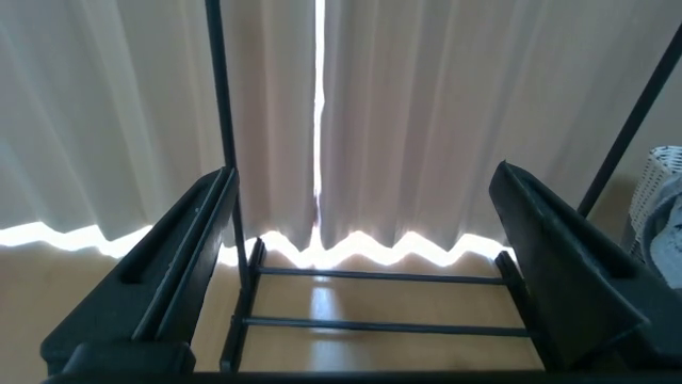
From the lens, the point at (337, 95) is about 771 millimeters away.
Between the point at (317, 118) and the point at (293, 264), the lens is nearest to the point at (317, 118).
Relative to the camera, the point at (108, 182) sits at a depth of 938 millimeters.
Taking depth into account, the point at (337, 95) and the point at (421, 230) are 501 millimeters apart.
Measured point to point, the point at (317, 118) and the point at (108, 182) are 611 millimeters apart.
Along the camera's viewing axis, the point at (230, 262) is 1009 millimeters out.
